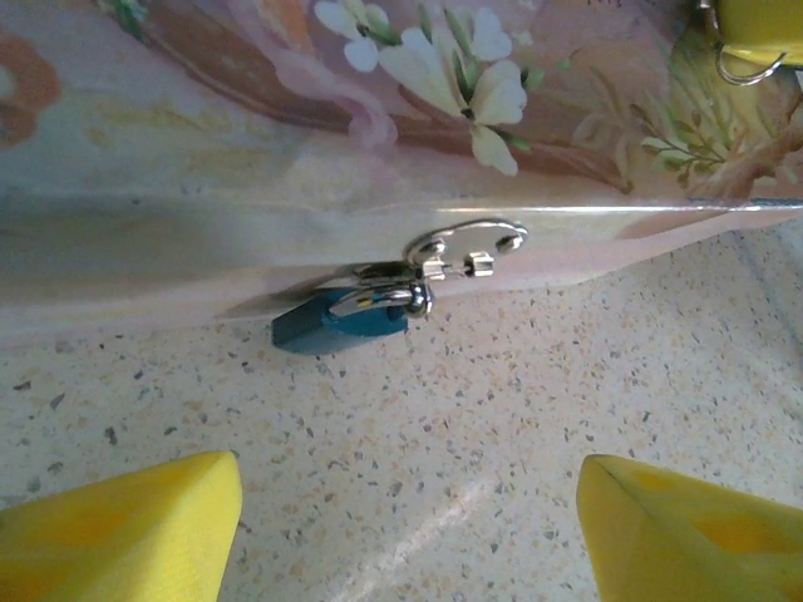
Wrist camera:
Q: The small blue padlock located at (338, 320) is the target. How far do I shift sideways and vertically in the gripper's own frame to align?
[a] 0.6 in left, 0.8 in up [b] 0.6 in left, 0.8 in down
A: [a] 0.6 in left, 0.8 in up
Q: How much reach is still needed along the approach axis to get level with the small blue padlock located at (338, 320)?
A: 0.9 in
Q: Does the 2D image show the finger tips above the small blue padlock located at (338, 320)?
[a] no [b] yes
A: [a] no
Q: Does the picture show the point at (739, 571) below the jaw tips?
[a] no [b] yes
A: [b] yes
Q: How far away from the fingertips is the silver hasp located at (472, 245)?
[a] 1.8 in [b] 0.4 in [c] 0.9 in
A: [a] 1.8 in
